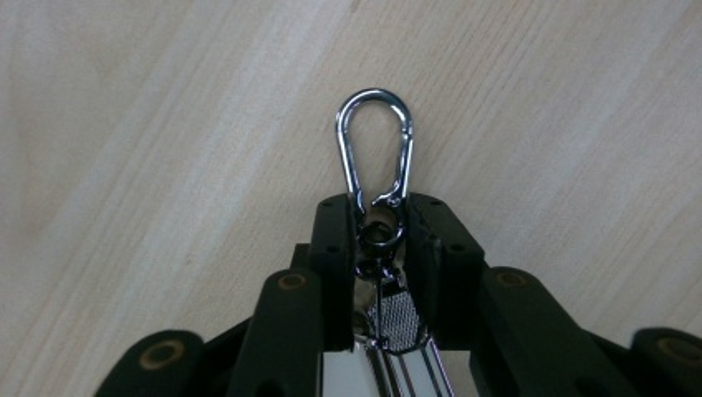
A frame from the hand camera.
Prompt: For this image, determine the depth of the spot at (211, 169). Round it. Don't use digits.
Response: Eleven centimetres

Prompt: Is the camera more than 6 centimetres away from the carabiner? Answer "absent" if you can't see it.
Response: Yes

